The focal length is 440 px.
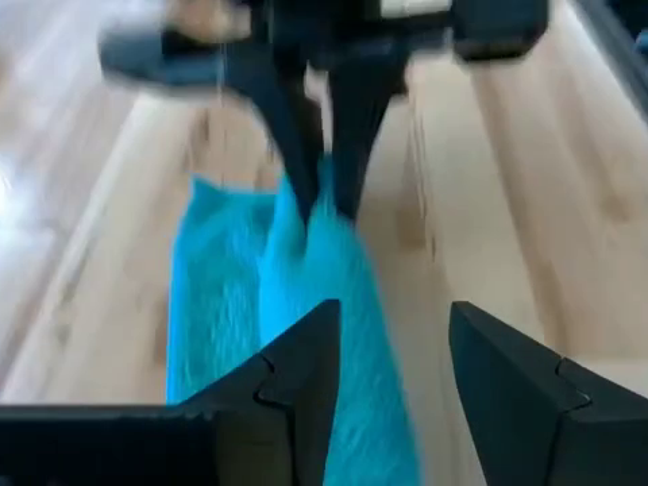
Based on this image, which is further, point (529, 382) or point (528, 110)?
point (528, 110)

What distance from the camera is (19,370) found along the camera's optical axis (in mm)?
187

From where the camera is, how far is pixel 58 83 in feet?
1.024

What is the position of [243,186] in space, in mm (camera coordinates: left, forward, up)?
(41, 235, 29)

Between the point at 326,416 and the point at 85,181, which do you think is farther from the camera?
the point at 85,181

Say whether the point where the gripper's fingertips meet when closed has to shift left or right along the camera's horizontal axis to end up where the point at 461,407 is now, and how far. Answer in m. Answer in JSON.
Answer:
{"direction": "right", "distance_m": 0.031}

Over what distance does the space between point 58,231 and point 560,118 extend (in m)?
0.278

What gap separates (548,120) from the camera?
0.791 ft

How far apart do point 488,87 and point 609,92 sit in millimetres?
73

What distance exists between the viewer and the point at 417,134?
24.6 cm

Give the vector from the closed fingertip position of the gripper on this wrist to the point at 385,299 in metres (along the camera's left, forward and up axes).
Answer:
(-0.006, 0.079, -0.004)

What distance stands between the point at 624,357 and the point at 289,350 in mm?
151

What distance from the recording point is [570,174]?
216 mm

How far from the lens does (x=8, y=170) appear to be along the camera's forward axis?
26.2cm

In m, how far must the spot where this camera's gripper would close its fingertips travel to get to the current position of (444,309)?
0.079

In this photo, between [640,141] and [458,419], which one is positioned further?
[640,141]

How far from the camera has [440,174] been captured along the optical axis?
0.226 meters

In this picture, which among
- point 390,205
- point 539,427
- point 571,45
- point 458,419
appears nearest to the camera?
point 539,427

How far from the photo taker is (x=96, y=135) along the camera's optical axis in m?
0.274

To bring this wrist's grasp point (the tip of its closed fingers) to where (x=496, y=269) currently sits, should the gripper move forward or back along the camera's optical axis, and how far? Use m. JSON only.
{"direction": "forward", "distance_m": 0.081}

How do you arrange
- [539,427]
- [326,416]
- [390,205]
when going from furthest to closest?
[390,205] > [326,416] > [539,427]

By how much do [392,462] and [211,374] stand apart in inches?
3.06

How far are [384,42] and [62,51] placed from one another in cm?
27.3

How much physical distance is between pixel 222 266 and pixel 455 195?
0.119m

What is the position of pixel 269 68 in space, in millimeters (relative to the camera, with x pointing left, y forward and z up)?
(21, 175, 69)

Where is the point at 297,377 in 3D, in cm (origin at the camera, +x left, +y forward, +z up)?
(0.4, 6.7, -2.0)

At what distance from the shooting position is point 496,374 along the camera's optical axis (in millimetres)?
76
